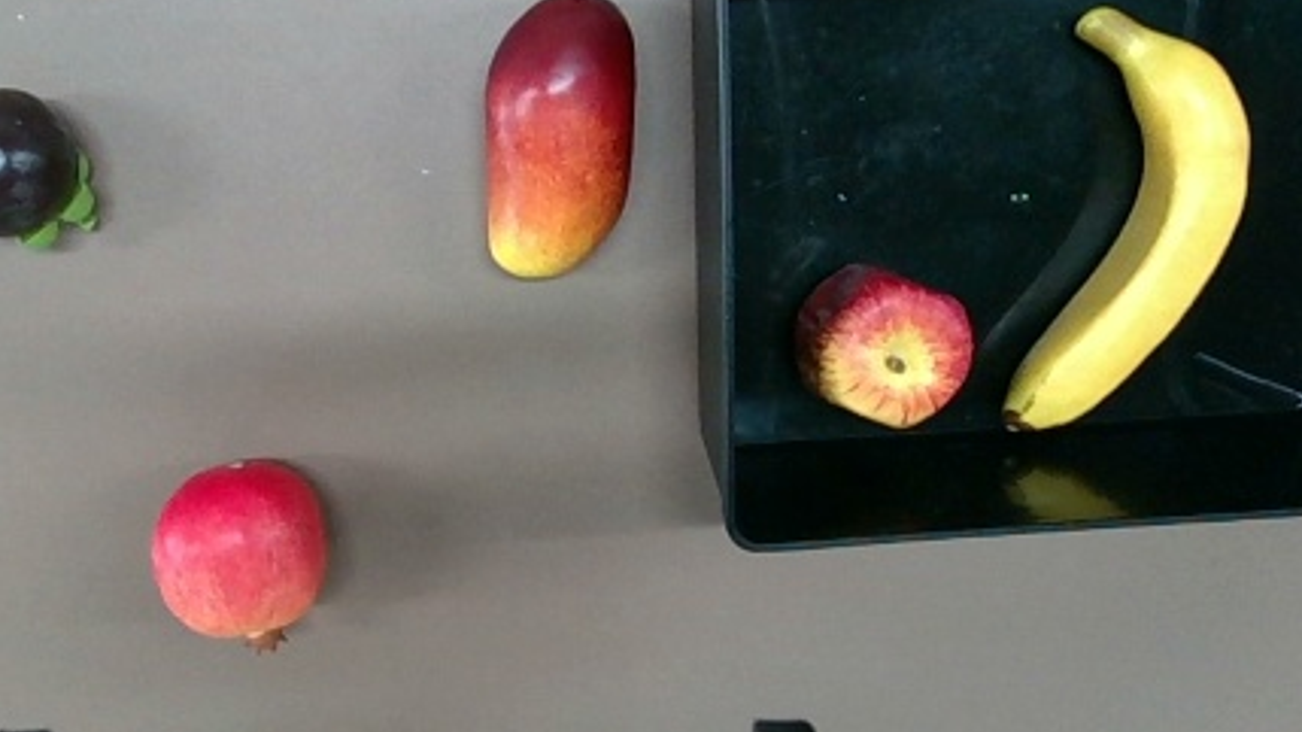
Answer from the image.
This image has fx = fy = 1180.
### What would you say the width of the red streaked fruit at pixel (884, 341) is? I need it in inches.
2.9

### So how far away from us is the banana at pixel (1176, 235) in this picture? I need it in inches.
19.9

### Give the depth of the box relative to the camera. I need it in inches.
21.1

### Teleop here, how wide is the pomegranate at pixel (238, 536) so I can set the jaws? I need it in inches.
3.0

